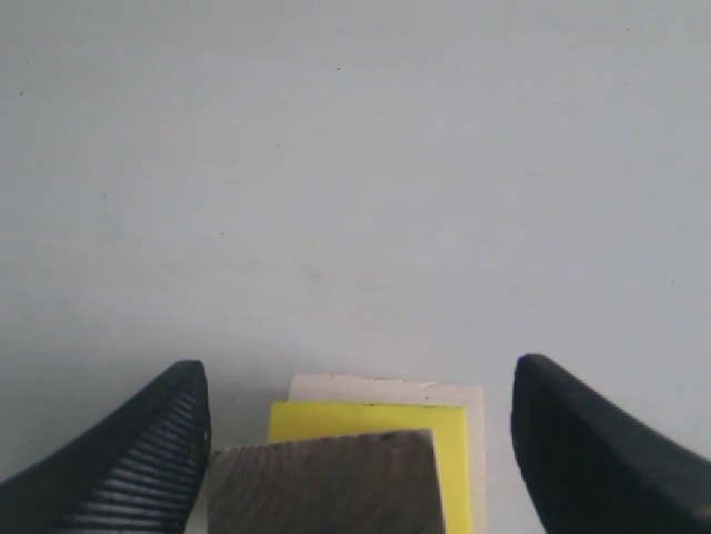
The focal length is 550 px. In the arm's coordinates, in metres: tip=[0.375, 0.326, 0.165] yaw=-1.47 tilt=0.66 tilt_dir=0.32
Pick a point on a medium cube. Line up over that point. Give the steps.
Medium cube: pixel (322, 484)
Going straight down, the gripper lands at: (380, 402)
Error right in the image ≈ -0.007 m
Error up in the image ≈ -0.016 m
Image right, in the arm's axes = (cos(yaw), sin(yaw)) = (cos(-1.47), sin(-1.47)) = (0.101, -0.995)
Image up, in the arm's axes = (-sin(yaw), cos(yaw)) = (0.995, 0.101)
Move = error right × image right + error up × image up = -0.007 × (0.101, -0.995) + (-0.016) × (0.995, 0.101) = (-0.017, 0.005) m
Goal = tip + move = (0.375, 0.326) + (-0.017, 0.005) = (0.358, 0.331) m
Length of the move = √((-0.017)² + 0.005²) = 0.018 m
Already lined up (within 0.02 m)? 0.018 < 0.02, so yes
